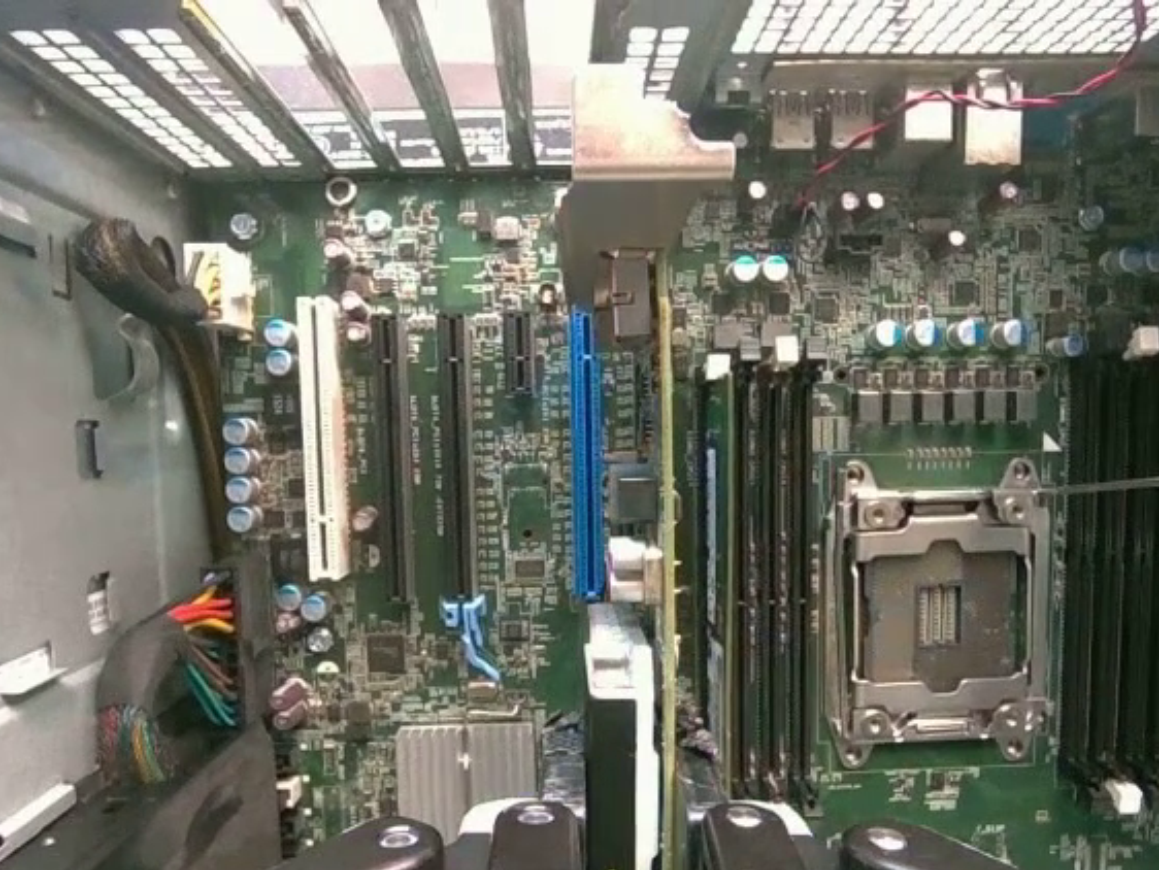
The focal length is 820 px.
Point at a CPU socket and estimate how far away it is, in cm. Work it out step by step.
Position in the image: (939, 576)
Opposite edges: (935, 488), (938, 740)
Size in the image = √((938 - 935)² + (740 - 488)²) = 252 px
Actual size ≈ 8.4 cm
Depth = focal length · actual size / size in the image = 820 · 8.4 / 252 = 27.3 cm
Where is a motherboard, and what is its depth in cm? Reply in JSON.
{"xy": [902, 330], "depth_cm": 25.4}
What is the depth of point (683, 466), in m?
0.263
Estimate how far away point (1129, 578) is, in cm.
26.9
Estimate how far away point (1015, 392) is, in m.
0.259
